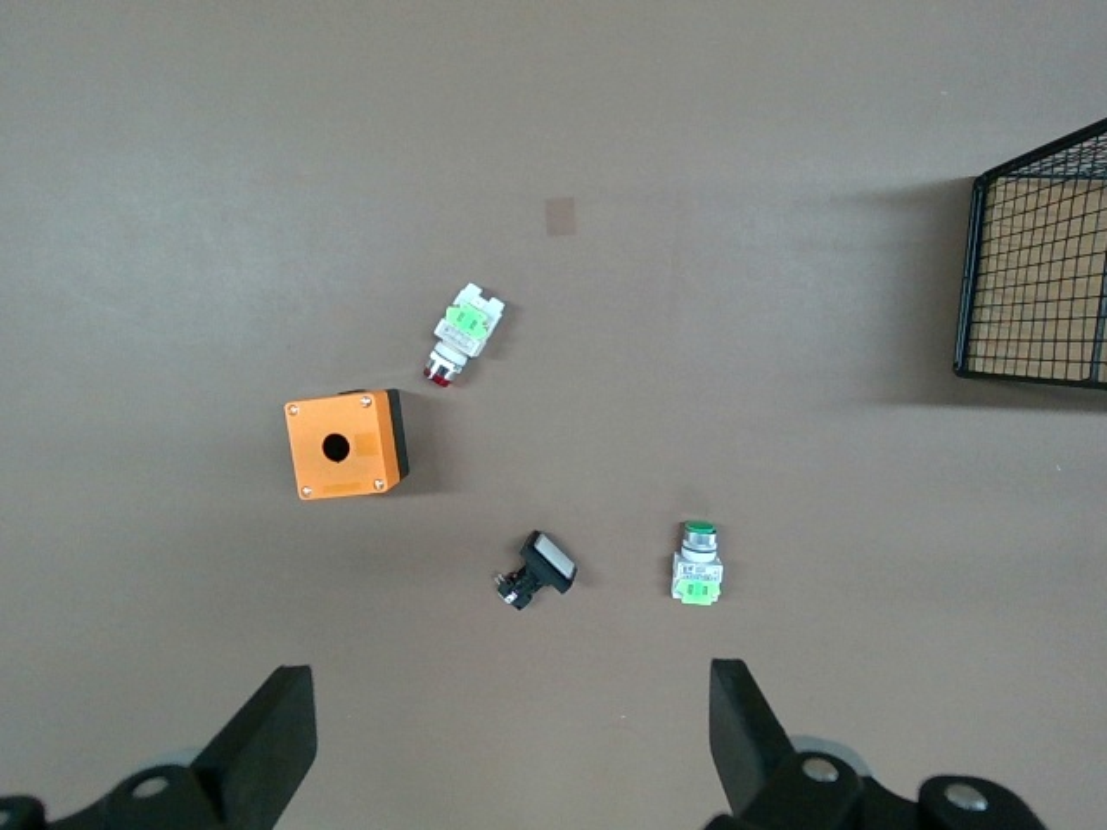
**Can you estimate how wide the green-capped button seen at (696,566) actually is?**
~1.5 in

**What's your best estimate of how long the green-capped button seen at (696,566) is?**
~2.7 in

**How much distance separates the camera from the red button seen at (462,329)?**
~21.0 in

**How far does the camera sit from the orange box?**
~20.6 in

